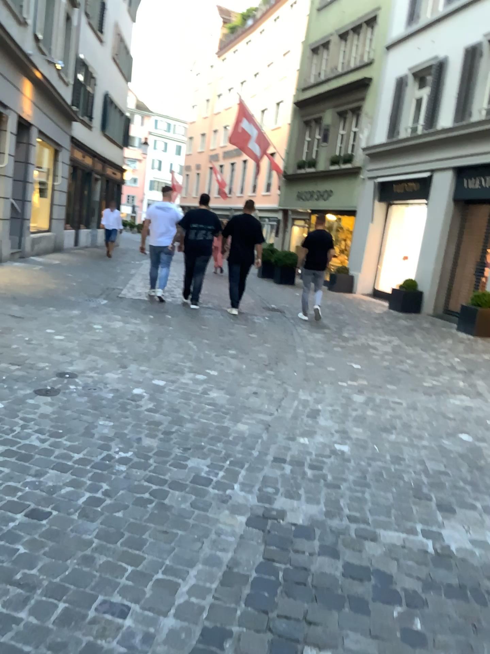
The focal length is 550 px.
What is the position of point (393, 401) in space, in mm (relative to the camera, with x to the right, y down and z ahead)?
(1276, 695, 4688)

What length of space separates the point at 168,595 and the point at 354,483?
139 centimetres

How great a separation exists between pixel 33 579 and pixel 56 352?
118 inches

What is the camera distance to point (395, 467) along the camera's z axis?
10.7 feet

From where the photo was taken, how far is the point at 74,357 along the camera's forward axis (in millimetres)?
4582

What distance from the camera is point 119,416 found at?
345cm

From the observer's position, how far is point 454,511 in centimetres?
277

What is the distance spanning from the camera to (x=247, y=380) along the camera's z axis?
15.7 feet

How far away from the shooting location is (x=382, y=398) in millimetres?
4730

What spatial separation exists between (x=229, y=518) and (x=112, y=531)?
529mm

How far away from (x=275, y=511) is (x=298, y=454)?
2.44 ft

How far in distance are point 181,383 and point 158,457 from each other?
144 cm

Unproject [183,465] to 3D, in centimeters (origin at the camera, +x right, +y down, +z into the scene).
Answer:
(-32, 78, 293)

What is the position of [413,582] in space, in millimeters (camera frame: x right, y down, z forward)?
(660, 1022, 2133)

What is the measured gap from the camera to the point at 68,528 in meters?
2.17

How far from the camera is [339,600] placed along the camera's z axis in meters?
1.97

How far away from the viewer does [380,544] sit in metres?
2.38

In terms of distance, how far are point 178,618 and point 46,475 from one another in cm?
107
